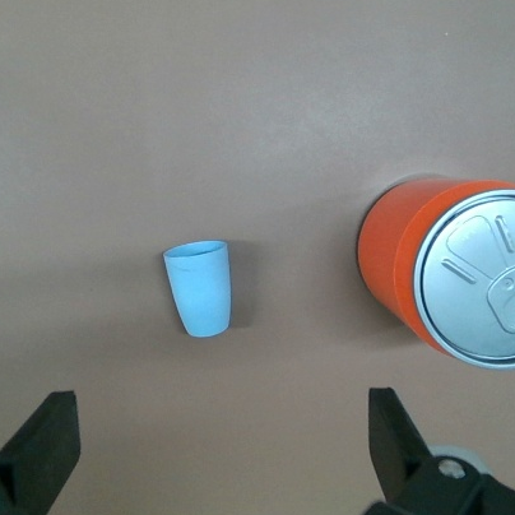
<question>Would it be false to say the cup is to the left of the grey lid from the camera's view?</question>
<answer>no</answer>
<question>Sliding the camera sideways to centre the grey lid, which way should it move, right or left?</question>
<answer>right</answer>
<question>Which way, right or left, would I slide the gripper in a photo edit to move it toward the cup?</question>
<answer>left</answer>
